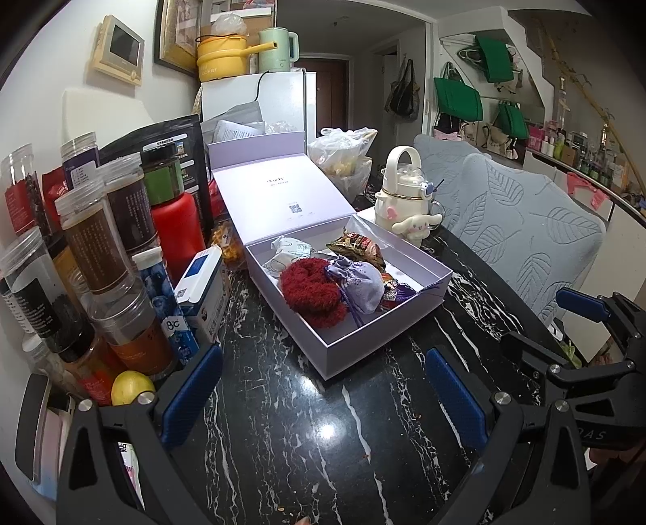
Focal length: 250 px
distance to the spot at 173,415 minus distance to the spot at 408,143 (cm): -198.8
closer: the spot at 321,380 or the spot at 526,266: spot at 321,380
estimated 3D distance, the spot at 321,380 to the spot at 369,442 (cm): 8.7
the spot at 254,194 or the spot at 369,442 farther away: spot at 254,194
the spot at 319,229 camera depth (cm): 42.7
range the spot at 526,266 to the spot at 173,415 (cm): 63.4
